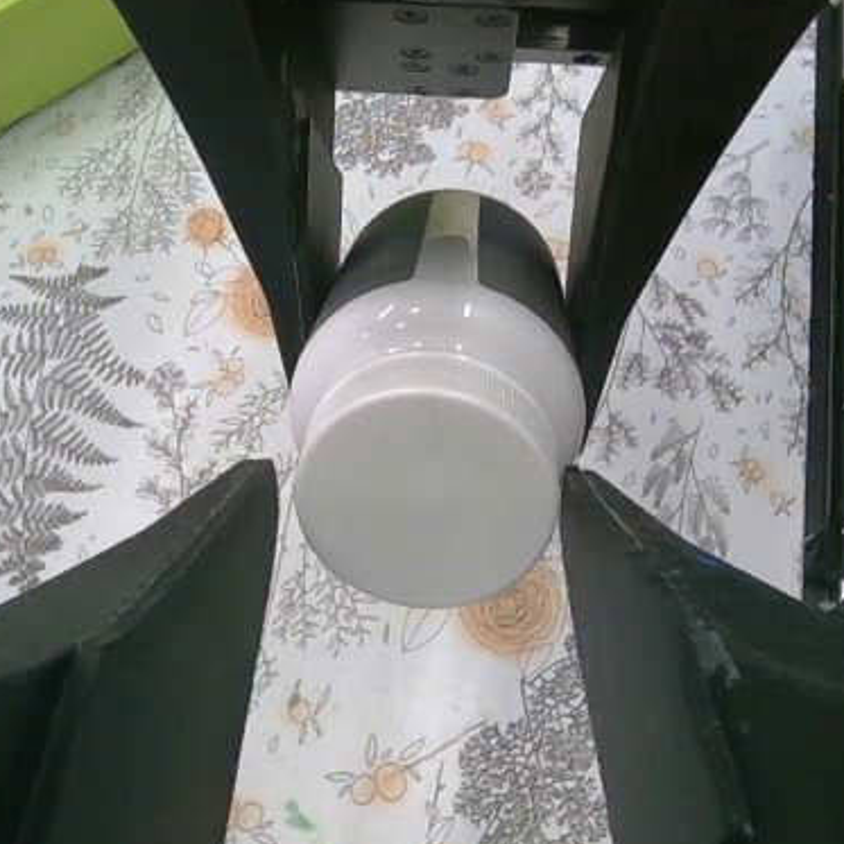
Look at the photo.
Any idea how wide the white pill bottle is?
About 0.048 meters, judging by the image.
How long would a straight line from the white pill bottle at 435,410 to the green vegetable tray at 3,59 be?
That's roughly 0.385 meters.
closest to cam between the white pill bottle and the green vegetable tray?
The white pill bottle is closer.
